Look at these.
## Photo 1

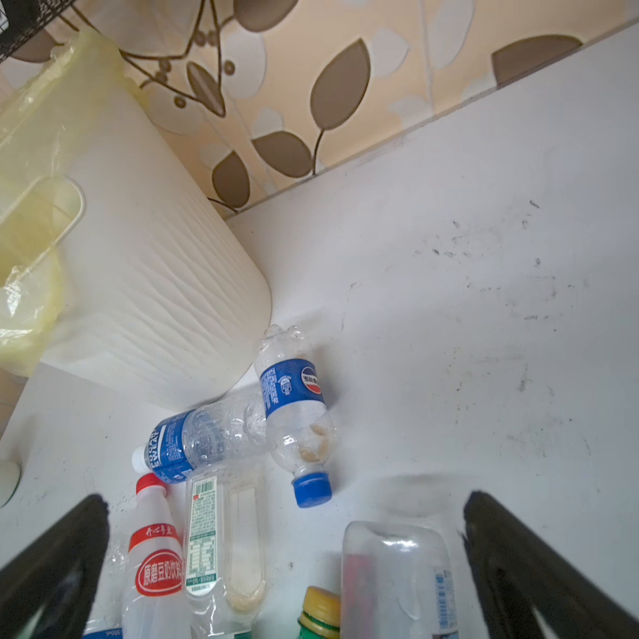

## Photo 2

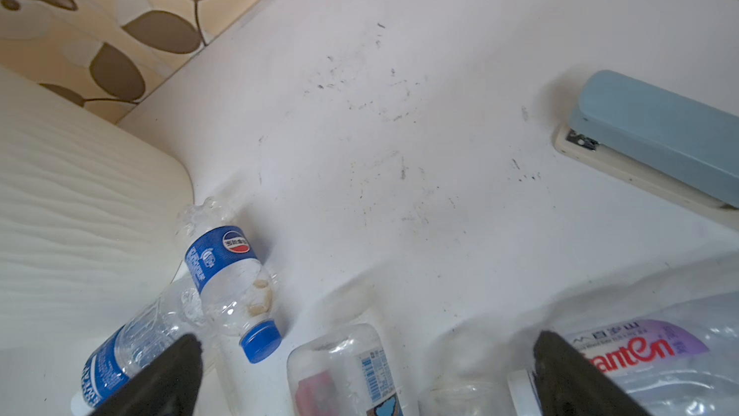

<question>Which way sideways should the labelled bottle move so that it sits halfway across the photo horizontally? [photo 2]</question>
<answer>left</answer>
